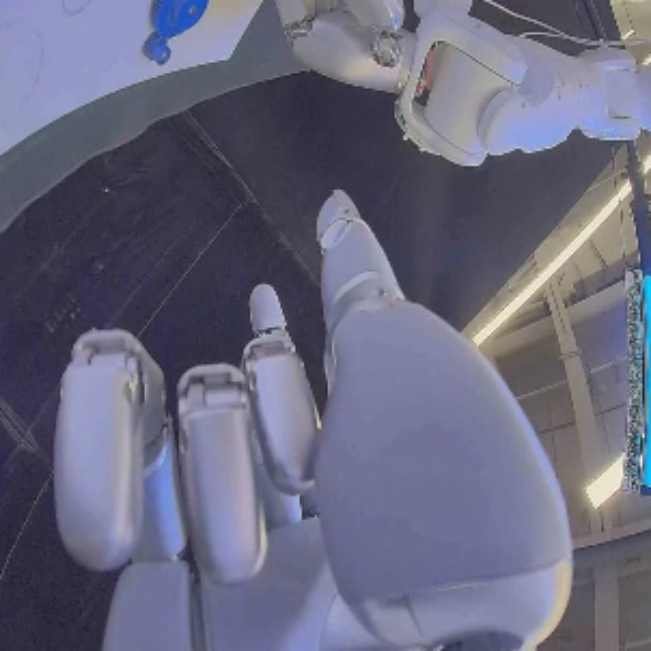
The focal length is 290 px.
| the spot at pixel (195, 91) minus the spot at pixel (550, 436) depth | -174.7 centimetres |
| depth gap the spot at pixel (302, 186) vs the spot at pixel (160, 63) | 79.8 centimetres |
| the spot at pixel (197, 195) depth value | 79.2 centimetres |
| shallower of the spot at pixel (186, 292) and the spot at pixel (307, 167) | the spot at pixel (186, 292) |
